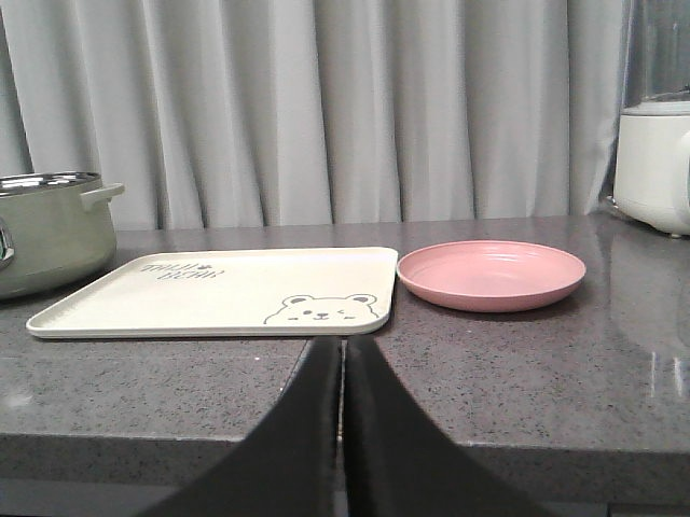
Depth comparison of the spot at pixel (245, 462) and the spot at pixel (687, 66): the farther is the spot at pixel (687, 66).
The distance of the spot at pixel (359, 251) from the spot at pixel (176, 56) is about 0.517 m.
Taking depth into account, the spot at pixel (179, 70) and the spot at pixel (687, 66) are 0.811 m apart.
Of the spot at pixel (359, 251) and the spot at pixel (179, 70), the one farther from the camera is the spot at pixel (179, 70).
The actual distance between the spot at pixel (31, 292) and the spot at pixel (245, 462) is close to 0.701 m.
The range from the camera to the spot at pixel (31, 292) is 0.663 m.
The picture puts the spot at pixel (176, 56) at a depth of 0.959 m.
